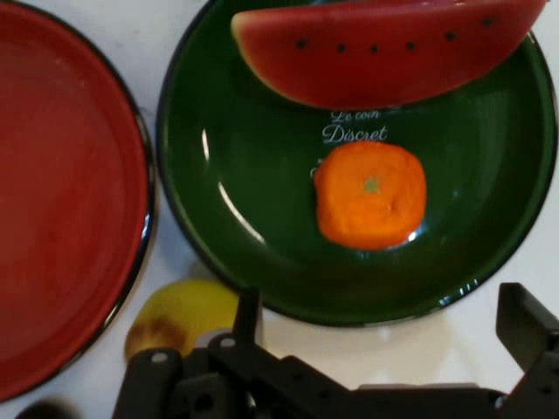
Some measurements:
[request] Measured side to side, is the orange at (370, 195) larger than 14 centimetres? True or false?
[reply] false
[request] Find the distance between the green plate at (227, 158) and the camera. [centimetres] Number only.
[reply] 33.2
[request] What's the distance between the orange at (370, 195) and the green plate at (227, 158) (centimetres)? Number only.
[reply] 10.2
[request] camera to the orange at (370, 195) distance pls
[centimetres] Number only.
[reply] 27.5
